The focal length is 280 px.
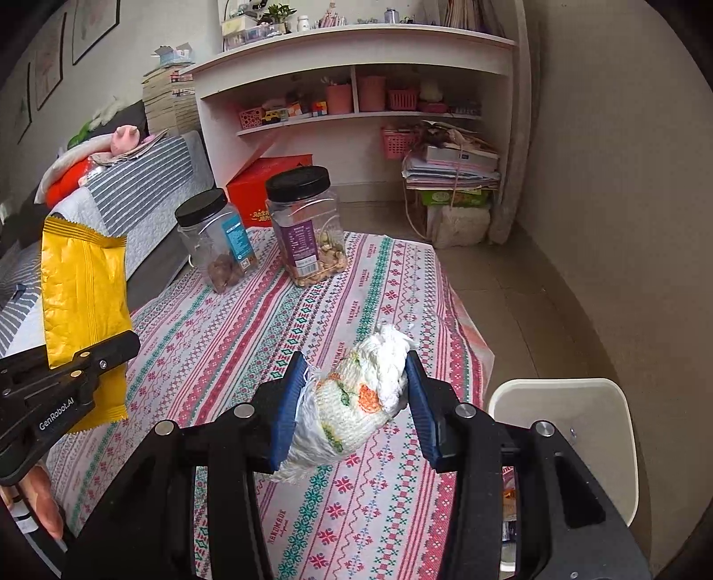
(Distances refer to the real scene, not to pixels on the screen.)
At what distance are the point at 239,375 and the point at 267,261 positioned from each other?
0.772 ft

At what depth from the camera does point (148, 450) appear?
0.163 ft

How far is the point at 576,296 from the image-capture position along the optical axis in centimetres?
58.4

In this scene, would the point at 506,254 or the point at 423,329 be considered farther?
the point at 506,254

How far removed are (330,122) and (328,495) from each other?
1.24 m

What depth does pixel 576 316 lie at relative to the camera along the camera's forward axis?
57.7cm

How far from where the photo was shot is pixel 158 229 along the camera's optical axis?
0.75 meters

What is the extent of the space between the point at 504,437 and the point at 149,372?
44.4cm

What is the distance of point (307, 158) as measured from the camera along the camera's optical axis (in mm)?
1017

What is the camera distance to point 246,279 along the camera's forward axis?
0.46m

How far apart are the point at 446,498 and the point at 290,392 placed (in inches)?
8.39

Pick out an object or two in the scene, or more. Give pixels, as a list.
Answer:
- white trash bin (597, 401)

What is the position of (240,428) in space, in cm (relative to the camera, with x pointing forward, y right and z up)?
(6.7, -3.4, -3.9)

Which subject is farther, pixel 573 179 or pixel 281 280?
pixel 573 179

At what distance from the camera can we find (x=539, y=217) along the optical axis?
751 millimetres

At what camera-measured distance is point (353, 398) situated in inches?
4.03

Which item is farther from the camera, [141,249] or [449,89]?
[449,89]

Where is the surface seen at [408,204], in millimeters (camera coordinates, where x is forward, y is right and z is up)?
(976, 192, 323)
